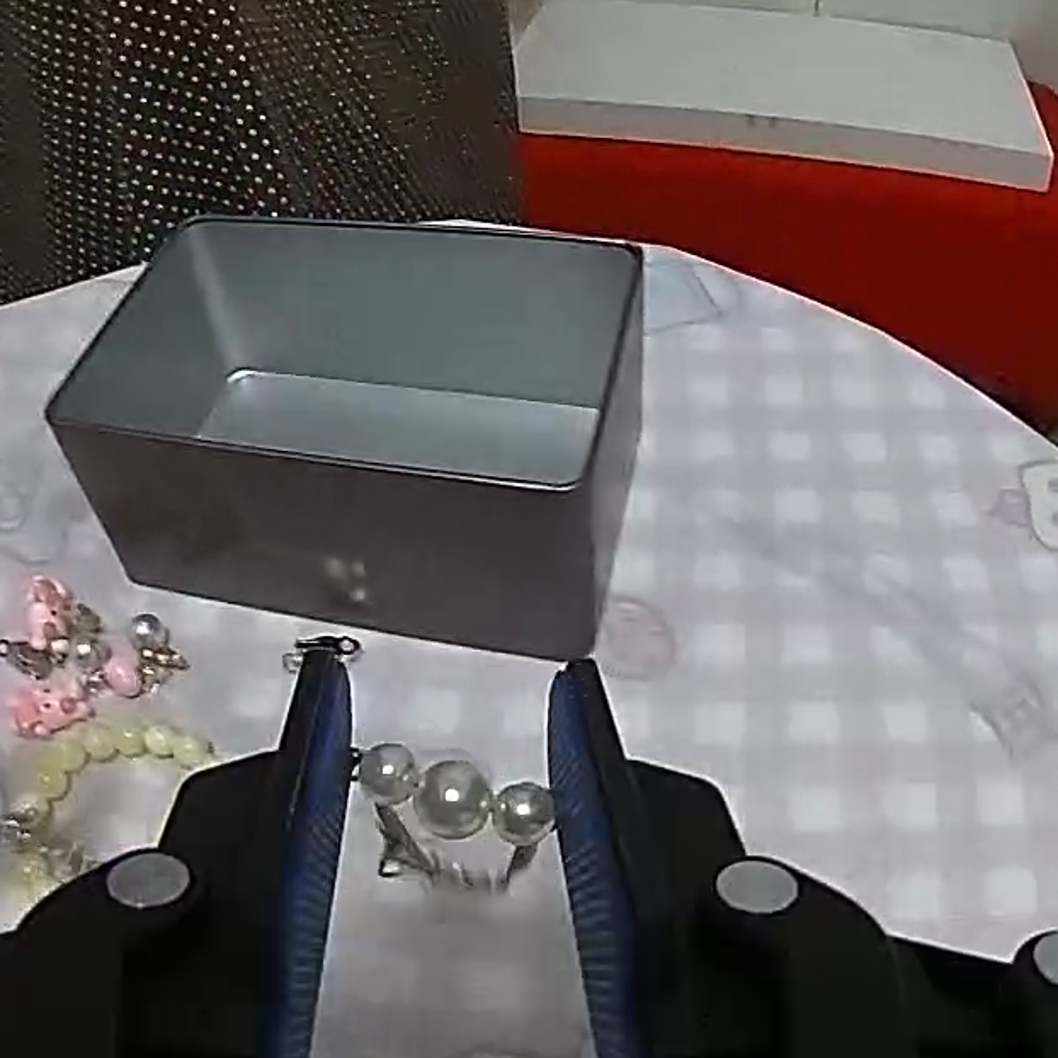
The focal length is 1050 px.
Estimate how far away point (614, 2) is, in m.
1.300
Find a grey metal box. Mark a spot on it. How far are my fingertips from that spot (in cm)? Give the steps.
Where the fingertips would meet: pixel (453, 716), depth ≈ 12.9 cm
Grey metal box: pixel (383, 427), depth ≈ 33.7 cm
Ahead = object depth − fingertip depth = 33.7 − 12.9 = 20.8 cm
Right of the fingertips ≈ -2.1 cm
Down from the fingertips ≈ -3.6 cm
Straight-line distance = √(ahead² + right² + down²) = √(20.8² + (-2.1)² + (-3.6)²) = 21.2 cm
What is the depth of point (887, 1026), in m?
0.061
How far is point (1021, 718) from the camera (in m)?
0.236
